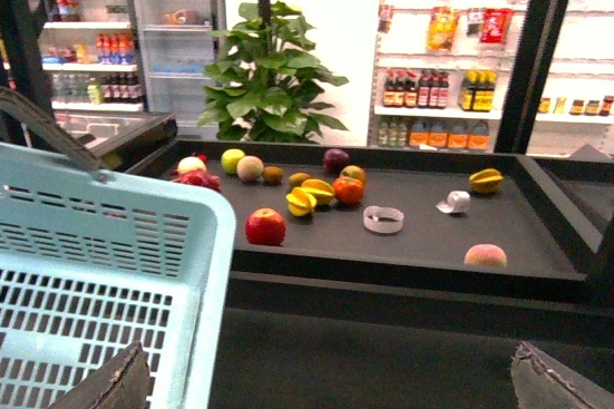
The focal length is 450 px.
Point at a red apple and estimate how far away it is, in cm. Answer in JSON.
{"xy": [266, 226], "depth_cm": 99.1}
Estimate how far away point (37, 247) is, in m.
0.54
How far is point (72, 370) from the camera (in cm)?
51.5
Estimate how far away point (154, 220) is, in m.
0.47
